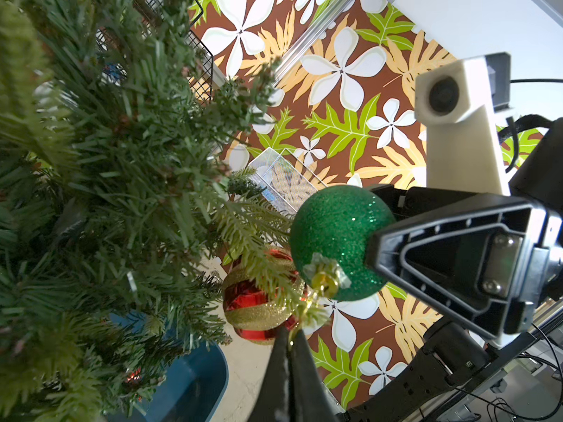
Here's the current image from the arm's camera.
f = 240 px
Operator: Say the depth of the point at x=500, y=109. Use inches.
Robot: Roughly 5.5 inches.
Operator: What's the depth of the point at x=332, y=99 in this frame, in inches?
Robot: The camera is 30.2 inches from the point at x=332, y=99.
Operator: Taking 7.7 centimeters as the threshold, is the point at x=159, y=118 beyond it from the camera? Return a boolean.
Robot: true
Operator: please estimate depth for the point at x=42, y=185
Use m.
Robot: The point at x=42, y=185 sits about 0.142 meters away.
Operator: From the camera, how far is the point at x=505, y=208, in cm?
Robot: The camera is 10.2 centimeters from the point at x=505, y=208.
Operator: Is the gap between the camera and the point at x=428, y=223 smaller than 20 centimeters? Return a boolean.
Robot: true
